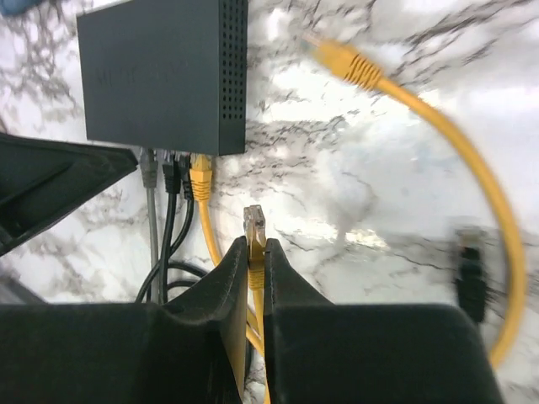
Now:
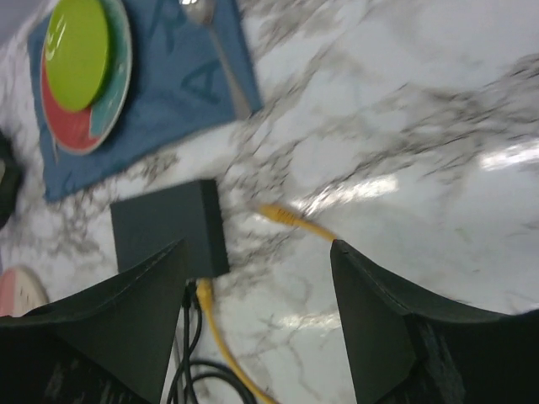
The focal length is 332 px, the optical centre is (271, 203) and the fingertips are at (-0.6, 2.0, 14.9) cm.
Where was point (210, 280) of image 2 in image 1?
[212, 159]
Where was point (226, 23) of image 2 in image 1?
out of view
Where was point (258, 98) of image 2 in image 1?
out of view
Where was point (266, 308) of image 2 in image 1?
[292, 216]
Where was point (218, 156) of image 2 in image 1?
out of view
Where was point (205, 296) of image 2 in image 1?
[202, 181]
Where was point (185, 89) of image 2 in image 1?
out of view
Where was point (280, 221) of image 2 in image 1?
[350, 79]
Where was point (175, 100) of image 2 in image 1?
out of view
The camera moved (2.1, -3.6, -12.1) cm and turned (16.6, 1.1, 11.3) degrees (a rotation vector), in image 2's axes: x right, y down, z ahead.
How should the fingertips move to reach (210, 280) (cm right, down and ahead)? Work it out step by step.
Match in image 1: (212, 159)
Lens distortion: small
Corrected for the turn = (212, 159) rotated by (-16.6, -1.1, -11.3) degrees = (207, 269)
Parallax in y = 269 - 280 = -11 px
Pixels from centre = 269 - 203 = 66 px
Depth = (focal length * move down - pixels from centre * move ahead) / parallax = (332 * (-3.6) - 66 * (-12.1)) / (-11) = (-1195.2 - (-798.6)) / (-11) = -396.6 / (-11) = 36.1 cm
Right of the camera = (x - centre x) * depth / focal length = (210 - 271) * 36.1 / 332 = -6.6 cm
Down from the camera = (y - centre y) * depth / focal length = (280 - 203) * 36.1 / 332 = 8.4 cm
Offset = (right, down, depth) - fingertips = (-6.6, 8.4, 36.1) - (-0.6, 2.0, 14.9) = (-6.0, 6.4, 21.2) cm
Would closing now pinch that exact spot? no
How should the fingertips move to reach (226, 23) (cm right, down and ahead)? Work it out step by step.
Match in image 1: out of view, so can't triangulate
Depth by eye ~ 32.2 cm
Right of the camera ~ -4.5 cm
Down from the camera ~ -17.6 cm
Offset = (right, down, depth) - fingertips = (-4.5, -17.6, 32.2) - (-0.6, 2.0, 14.9) = (-3.9, -19.6, 17.3) cm
Would closing now pinch that exact spot? no
